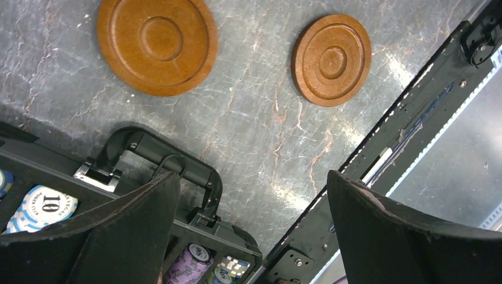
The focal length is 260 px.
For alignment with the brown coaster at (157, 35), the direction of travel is left.
